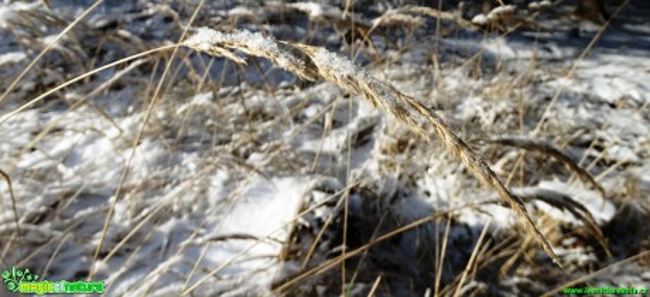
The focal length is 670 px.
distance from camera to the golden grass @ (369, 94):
31.4cm.
